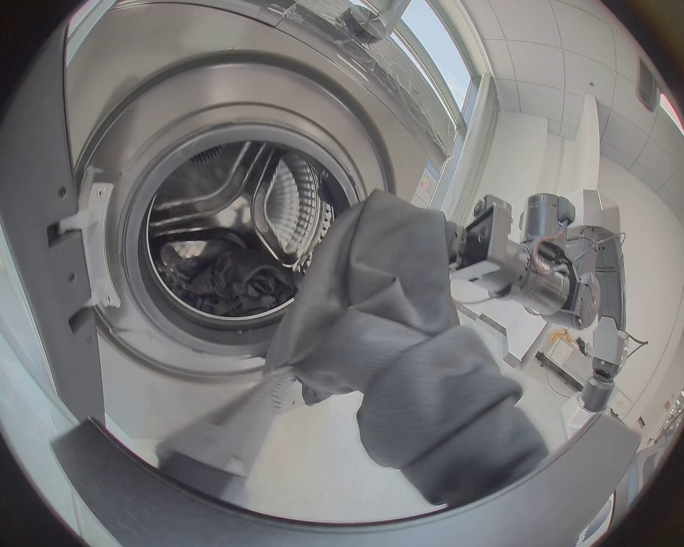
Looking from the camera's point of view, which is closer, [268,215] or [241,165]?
[241,165]

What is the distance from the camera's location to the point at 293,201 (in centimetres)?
50.7

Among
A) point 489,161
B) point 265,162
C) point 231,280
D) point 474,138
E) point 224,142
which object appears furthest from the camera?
point 489,161

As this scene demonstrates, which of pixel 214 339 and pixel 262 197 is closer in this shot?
pixel 214 339

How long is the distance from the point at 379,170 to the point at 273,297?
0.300 metres

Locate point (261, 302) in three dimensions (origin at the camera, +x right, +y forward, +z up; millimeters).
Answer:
(-153, 335, -57)

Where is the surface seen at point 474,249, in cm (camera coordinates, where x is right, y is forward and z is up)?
(11.1, 13.4, 2.0)

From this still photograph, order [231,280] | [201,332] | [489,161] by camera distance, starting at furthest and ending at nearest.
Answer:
1. [489,161]
2. [231,280]
3. [201,332]

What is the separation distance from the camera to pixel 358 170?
0.231 m

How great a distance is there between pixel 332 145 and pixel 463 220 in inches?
89.33

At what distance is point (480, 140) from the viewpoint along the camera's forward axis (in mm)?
1410

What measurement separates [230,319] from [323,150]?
302 mm

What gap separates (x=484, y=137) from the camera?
4.737 ft

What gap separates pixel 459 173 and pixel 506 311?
1744mm

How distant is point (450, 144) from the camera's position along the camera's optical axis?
0.294 m

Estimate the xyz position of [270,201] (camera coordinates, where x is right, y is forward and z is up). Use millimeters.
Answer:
(-186, 449, 189)

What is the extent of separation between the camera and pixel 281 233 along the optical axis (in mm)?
522

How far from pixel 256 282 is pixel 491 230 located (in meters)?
0.370

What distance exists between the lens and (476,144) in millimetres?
1389

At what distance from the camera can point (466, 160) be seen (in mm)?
1453

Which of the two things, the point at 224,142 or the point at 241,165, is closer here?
the point at 224,142

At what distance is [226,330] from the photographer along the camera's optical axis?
0.276 m

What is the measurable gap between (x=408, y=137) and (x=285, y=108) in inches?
7.45
